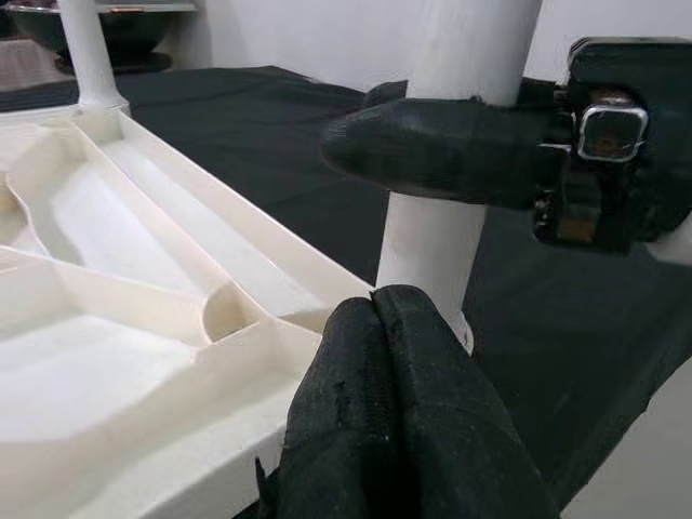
How far is the surface at (540, 119) from the surface at (105, 330)? (Unit: mm) Just the number. 184
Is it the surface at (105, 330) or the surface at (358, 155) that's farther from the camera? surface at (105, 330)
How far away does the surface at (49, 285) sit from the point where this was shot? (Unit: mm) Just the number. 192
How far is the surface at (667, 322) from the surface at (358, 155)? (Unit: mm) Just the number. 279
What's the depth to the surface at (575, 321)? (Unit: mm) Just the number. 278
